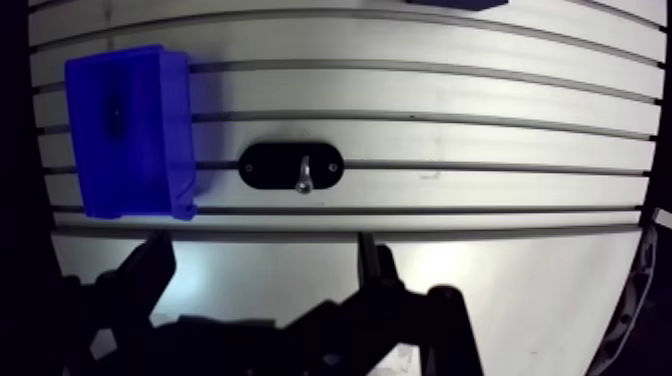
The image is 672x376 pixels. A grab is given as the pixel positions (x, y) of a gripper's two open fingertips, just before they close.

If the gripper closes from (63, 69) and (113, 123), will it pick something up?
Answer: Yes

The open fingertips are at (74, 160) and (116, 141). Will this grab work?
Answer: Yes

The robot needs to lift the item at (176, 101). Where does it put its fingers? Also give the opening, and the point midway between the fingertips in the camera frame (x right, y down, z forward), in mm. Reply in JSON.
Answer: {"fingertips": [[158, 112], [194, 116]], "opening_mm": 36, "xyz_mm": [-138, -74, 314]}

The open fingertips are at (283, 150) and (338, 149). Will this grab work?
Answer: No

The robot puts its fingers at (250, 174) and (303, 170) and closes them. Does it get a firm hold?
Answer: No

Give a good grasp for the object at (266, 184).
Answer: [[307, 204], [308, 139]]

